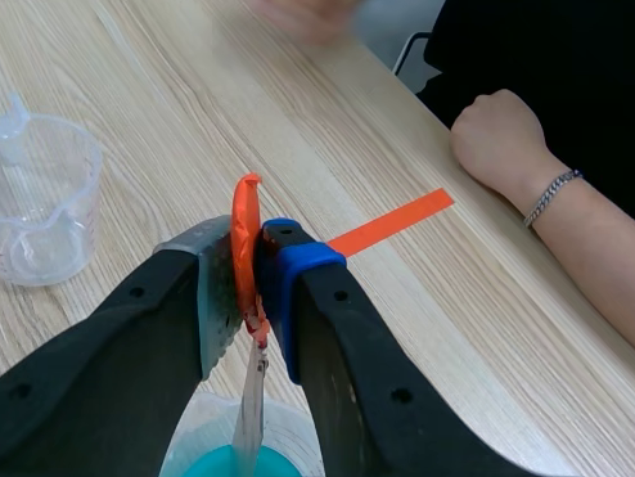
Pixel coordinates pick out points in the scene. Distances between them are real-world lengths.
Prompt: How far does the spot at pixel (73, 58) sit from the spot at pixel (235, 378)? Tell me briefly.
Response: 347 mm

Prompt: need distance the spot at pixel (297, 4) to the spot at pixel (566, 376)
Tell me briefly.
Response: Around 407 mm, point to point.

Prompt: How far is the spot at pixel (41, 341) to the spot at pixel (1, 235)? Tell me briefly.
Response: Straight line: 84 mm.

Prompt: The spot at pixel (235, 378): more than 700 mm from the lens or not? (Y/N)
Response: N

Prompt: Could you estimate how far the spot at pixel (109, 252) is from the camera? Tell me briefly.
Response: Looks like 371 mm.

